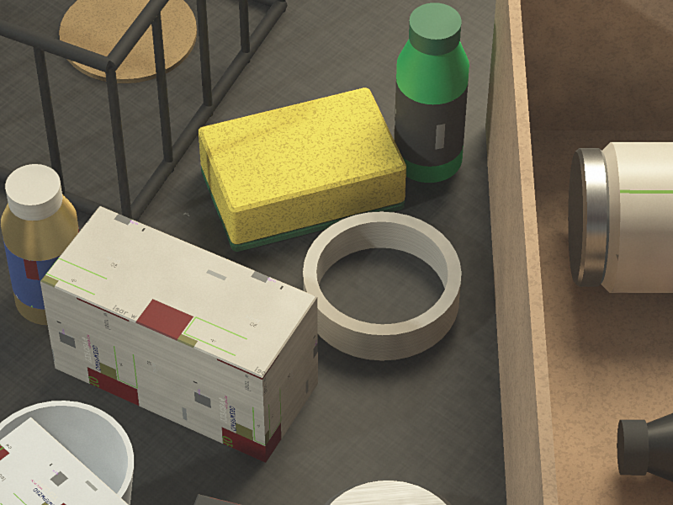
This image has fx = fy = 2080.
- distant one of the box located at <182, 332>, the coaster located at <111, 23>: The coaster
- distant one of the spot at pixel <413, 502>, the spot at pixel <238, 128>: The spot at pixel <238, 128>
- spatial distance the coaster located at <111, 23> to the box located at <182, 332>: 0.327 meters
- measured depth of the bottle located at <431, 94>: 1.216 meters
